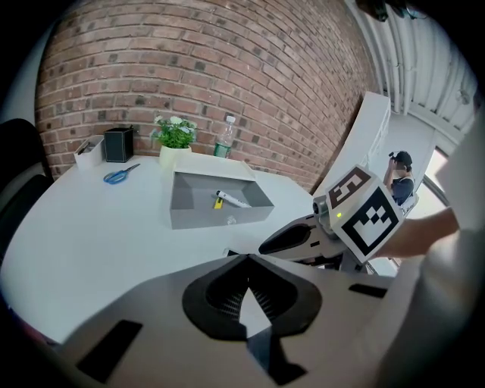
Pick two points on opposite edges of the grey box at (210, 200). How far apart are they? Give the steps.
Physical size ~ 25.4 cm
Opposite edges: (171, 200), (269, 200)
Size in the image = 269 - 171 = 98 px
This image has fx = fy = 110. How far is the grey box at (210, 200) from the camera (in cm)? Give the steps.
Depth = focal length * physical size / size in the image = 110 * 25.4 / 98 = 28.5 cm
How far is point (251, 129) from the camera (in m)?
0.550
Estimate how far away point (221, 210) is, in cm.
21.9
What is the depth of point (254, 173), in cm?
37.2
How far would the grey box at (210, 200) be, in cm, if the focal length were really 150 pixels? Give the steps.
Depth = focal length * physical size / size in the image = 150 * 25.4 / 98 = 38.9 cm
